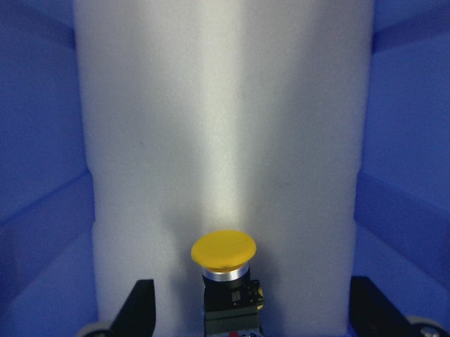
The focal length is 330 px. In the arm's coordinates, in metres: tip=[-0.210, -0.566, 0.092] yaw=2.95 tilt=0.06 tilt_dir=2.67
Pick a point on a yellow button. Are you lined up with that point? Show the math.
Yellow button: pixel (222, 250)
Spot straight below the gripper: (244, 261)
Gap right in the picture ≈ -0.012 m
Gap up in the picture ≈ 0.004 m
Picture right, in the arm's axes = (cos(yaw), sin(yaw)) = (cos(2.95), sin(2.95)) = (-0.982, 0.190)
Picture up, in the arm's axes = (-sin(yaw), cos(yaw)) = (-0.190, -0.982)
Move = gap right * picture right + gap up * picture up = -0.012 * (-0.982, 0.190) + 0.004 * (-0.190, -0.982) = (0.011, -0.006) m
Target = tip + move = (-0.210, -0.566) + (0.011, -0.006) = (-0.199, -0.572) m
Length of the move = sqrt(0.011^2 + (-0.006)^2) = 0.013 m
Lined up (within 0.02 m)? 0.013 < 0.02, so yes
